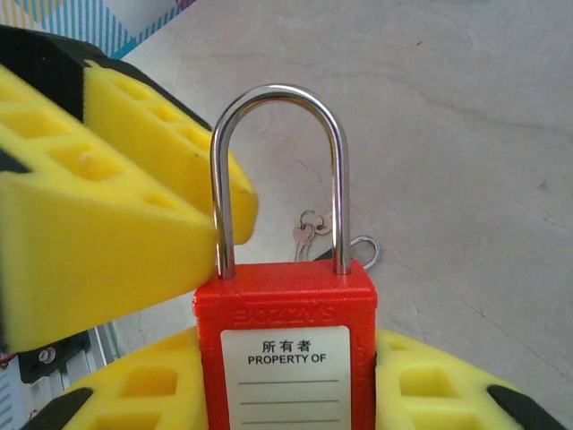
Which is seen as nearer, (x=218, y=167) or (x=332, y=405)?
(x=332, y=405)

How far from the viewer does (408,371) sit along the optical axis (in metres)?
0.07

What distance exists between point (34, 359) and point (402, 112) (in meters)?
0.41

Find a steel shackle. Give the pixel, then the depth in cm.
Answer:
[277, 94], 7.6 cm

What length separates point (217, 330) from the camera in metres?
0.07

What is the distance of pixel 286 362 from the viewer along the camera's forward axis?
0.240ft

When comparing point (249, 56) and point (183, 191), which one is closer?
point (183, 191)

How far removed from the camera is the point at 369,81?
339 millimetres

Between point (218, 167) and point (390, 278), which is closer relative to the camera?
point (218, 167)

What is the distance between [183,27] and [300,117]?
263 millimetres

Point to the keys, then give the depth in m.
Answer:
(309, 232), 0.292 m

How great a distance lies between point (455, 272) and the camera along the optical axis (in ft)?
0.81

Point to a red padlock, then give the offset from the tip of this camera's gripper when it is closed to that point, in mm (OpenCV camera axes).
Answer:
(286, 313), offset (-1, -15, -22)

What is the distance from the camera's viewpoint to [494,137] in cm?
27.5

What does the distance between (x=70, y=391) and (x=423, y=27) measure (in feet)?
1.31

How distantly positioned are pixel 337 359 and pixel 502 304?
0.21 m

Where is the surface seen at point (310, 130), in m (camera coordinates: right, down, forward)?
(0.027, -0.083, 0.339)

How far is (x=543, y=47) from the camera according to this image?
293 mm

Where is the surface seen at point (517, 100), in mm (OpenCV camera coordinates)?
(190, -93, 282)

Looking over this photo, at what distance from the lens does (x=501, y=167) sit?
0.26 m
